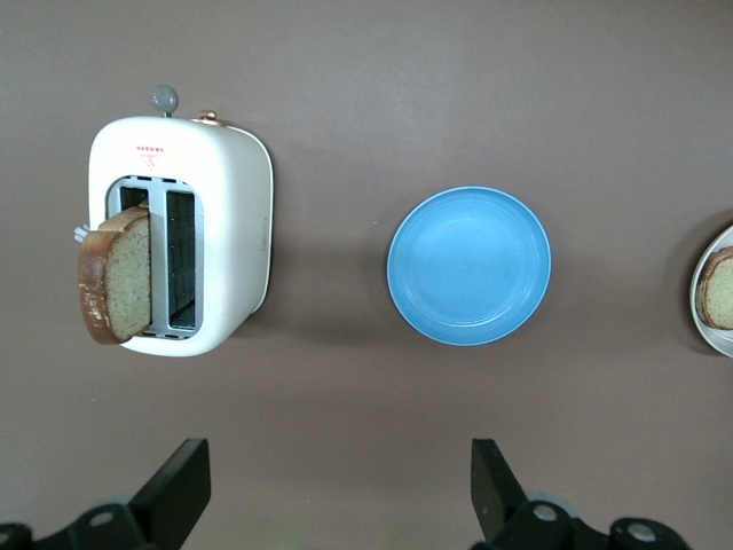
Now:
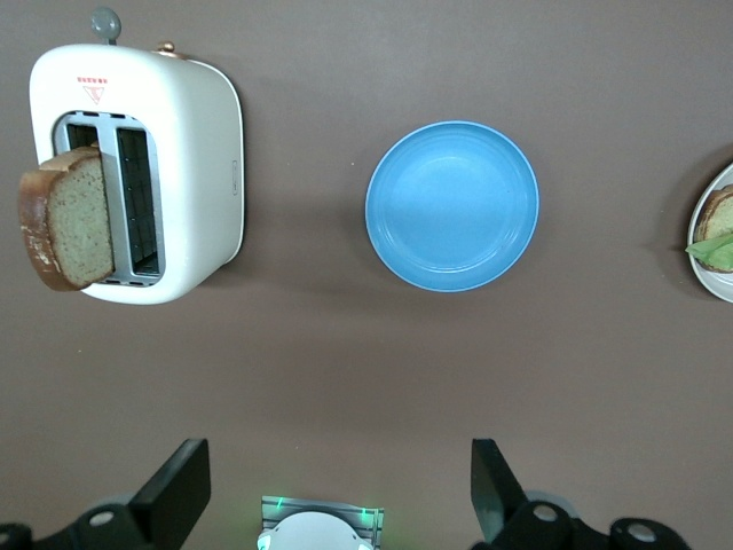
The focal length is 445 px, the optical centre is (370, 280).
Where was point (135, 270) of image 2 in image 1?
[171, 324]
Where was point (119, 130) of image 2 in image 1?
[169, 192]
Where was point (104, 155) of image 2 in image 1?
[153, 215]
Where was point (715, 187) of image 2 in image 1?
[714, 249]
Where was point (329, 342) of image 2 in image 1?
[346, 393]
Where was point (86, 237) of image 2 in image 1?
[131, 292]
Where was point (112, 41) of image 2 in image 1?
[169, 114]
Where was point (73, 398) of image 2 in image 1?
[83, 448]
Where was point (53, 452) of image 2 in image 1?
[55, 505]
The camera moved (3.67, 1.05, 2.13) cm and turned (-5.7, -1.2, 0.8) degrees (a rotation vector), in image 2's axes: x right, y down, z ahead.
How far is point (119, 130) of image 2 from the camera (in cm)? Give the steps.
In image 1: (169, 192)
Lens distortion: small
Corrected for the turn = (169, 192) rotated by (5.7, 1.2, -0.8) degrees = (174, 149)
Disparity in x = 174 - 119 = 55 px
Pixels from centre = 174 - 370 = -196 px
Depth = (focal length * move right - pixels from centre * move ahead) / disparity = (445 * 3.67 - (-196) * 2.13) / 55 = (1633.15 - (-417.48)) / 55 = 2050.63 / 55 = 37.3 cm
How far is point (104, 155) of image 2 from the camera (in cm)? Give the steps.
In image 1: (153, 215)
Lens distortion: small
Corrected for the turn = (153, 215) rotated by (5.7, 1.2, -0.8) degrees = (159, 173)
Disparity in x = 159 - 104 = 55 px
Pixels from centre = 159 - 370 = -211 px
Depth = (focal length * move right - pixels from centre * move ahead) / disparity = (445 * 3.67 - (-211) * 2.13) / 55 = (1633.15 - (-449.43)) / 55 = 2082.58 / 55 = 37.9 cm
